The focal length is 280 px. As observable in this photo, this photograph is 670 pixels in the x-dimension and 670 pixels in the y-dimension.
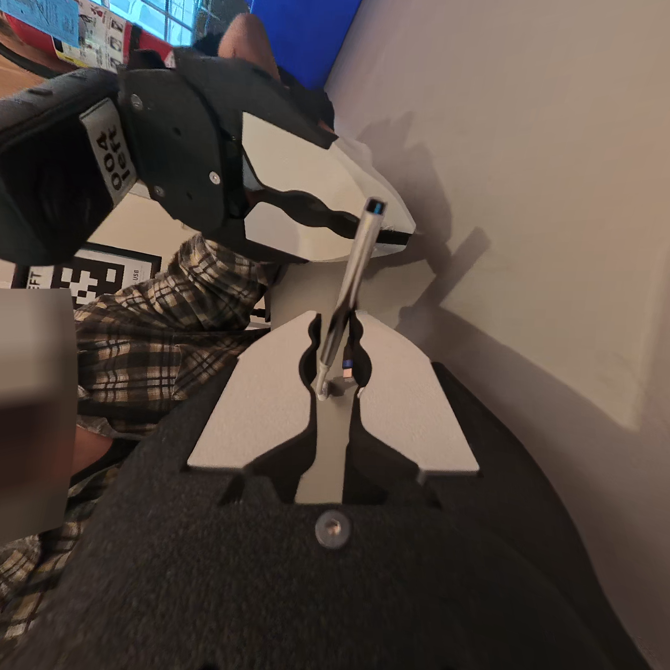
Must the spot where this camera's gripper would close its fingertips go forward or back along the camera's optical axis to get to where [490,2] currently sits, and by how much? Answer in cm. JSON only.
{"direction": "forward", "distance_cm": 1.8}

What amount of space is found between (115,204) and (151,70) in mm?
60

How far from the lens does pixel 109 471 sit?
1.078ft

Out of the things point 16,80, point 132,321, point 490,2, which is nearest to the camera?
point 490,2

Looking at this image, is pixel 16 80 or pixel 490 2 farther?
pixel 16 80

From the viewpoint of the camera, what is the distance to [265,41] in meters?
0.139

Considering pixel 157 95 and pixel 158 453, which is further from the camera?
pixel 157 95

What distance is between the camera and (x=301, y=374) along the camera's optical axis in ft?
0.290

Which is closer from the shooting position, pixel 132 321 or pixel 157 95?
pixel 157 95

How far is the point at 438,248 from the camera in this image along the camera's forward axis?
0.170 meters

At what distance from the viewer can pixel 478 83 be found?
16.1cm

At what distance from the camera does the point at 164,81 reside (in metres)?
0.119

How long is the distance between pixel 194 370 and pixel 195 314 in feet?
0.268

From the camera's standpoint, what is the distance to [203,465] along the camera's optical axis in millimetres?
63

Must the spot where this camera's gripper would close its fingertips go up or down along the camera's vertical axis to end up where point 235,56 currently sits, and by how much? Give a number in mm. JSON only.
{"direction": "up", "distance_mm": 124}

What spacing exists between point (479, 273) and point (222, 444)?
0.461 feet

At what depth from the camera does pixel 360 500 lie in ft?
0.642

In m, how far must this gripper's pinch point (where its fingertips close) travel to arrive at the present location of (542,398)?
0.095

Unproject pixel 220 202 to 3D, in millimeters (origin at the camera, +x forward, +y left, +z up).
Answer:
(152, 62, 72)

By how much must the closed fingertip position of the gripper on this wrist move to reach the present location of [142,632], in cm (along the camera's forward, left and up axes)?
(-10.5, 2.6, -5.0)

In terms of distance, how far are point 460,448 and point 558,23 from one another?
0.193 meters

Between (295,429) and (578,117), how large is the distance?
16.5cm

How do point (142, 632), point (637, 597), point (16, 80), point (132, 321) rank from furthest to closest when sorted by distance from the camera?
point (16, 80) → point (132, 321) → point (637, 597) → point (142, 632)

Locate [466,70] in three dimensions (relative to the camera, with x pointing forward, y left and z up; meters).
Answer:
(0.169, -0.079, 0.159)

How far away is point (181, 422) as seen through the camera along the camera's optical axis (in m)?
0.072

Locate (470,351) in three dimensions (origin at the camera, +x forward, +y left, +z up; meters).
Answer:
(0.143, -0.069, -0.009)

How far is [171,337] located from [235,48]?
354 millimetres
